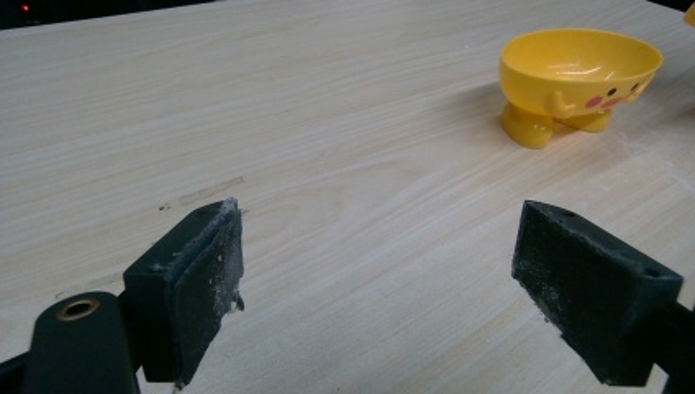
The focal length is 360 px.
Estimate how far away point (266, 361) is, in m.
0.159
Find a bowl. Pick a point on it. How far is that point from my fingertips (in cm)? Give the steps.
Where the fingertips would meet: at (378, 220), depth: about 11.4 cm
Bowl: at (572, 69), depth: about 28.9 cm
Forward = object depth - fingertip depth = 28.9 - 11.4 = 17.5 cm
Right of the fingertips: about 17.5 cm
Down from the fingertips: about -11.2 cm
Distance = sqrt(forward^2 + right^2 + down^2) = sqrt(17.5^2 + 17.5^2 + (-11.2)^2) = 27.2 cm
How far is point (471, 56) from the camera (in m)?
0.365
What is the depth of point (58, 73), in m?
0.309
